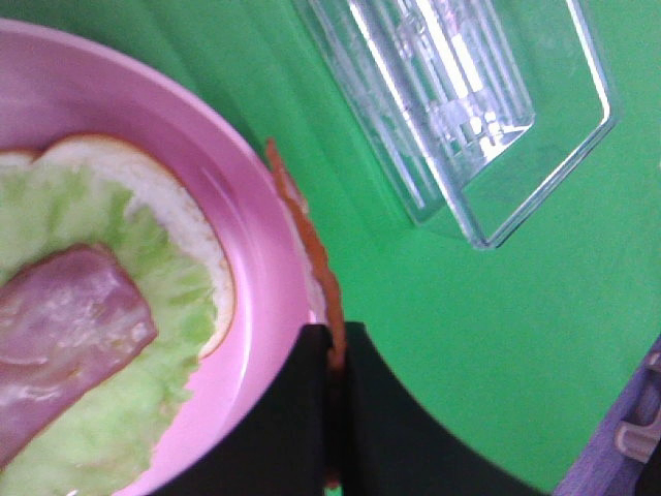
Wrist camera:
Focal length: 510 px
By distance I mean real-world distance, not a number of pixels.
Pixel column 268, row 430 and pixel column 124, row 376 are 0.118 metres apart.
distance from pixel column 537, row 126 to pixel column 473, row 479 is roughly 0.297 metres
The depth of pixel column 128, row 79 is 0.171 metres.
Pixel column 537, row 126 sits 0.320 metres from the camera.
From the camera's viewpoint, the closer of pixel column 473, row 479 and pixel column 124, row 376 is pixel column 473, row 479.
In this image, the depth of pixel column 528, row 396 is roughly 0.339 metres.
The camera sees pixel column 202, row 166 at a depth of 0.196 metres.
